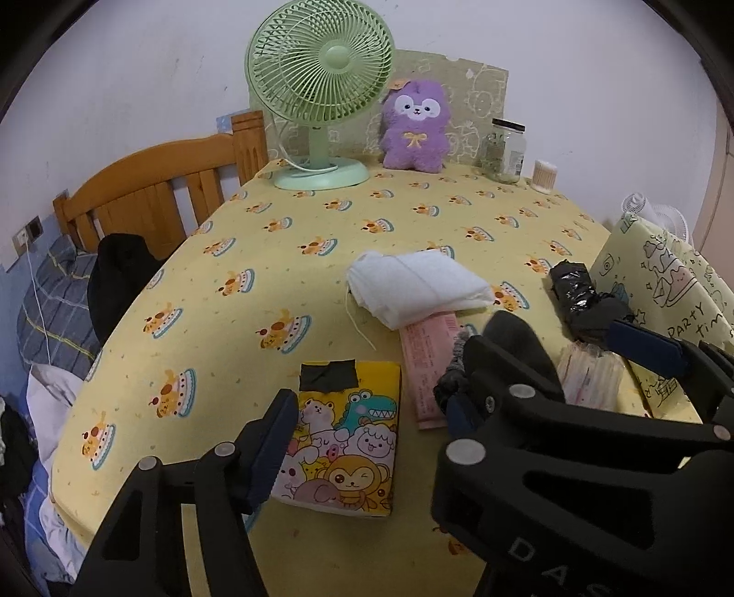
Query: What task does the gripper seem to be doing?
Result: Handling small items on a table
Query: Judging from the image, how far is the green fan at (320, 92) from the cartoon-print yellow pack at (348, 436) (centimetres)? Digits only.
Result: 38.3
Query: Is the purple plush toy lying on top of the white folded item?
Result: No
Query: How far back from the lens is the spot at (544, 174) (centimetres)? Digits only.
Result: 47.5
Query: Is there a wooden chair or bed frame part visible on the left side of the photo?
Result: Yes
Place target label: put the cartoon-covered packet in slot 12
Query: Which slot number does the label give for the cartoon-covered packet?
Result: Slot 12
